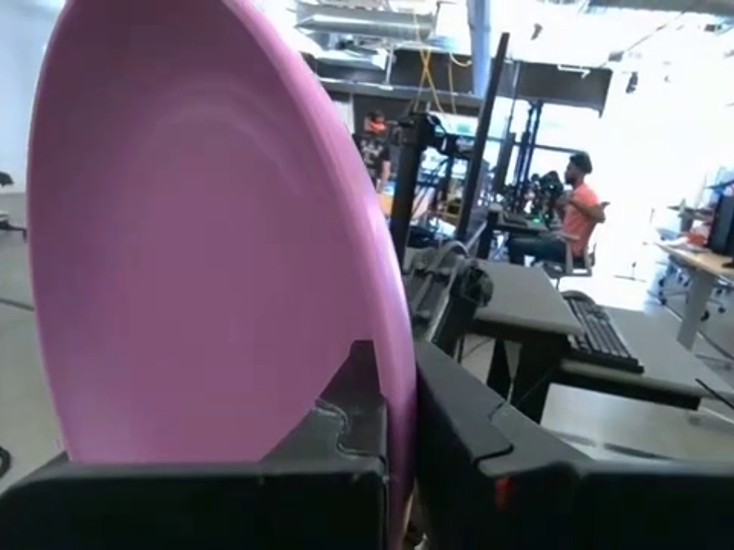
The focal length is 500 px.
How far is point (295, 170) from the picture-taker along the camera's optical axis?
4.64 inches

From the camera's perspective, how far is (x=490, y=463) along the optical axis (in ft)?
0.198

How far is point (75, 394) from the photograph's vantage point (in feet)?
0.594

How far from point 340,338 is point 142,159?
9.3 cm

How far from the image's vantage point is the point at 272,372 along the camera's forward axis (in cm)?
14.6

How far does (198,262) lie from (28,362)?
2923mm

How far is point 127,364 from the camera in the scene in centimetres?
18.1

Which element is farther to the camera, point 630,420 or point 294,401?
point 630,420

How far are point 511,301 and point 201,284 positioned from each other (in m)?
1.063

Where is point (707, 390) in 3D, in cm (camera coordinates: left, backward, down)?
(-68.7, -100.4, 23.3)

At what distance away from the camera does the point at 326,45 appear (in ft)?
15.177

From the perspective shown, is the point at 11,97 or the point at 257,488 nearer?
the point at 257,488

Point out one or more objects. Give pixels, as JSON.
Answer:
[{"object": "person", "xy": [574, 199]}]

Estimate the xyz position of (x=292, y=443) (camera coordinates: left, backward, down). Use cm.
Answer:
(0.9, -6.2, 2.1)

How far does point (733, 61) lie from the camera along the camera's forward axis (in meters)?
4.051

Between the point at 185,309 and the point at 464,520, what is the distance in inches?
4.96

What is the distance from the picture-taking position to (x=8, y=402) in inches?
85.04

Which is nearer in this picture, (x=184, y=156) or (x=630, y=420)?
(x=184, y=156)
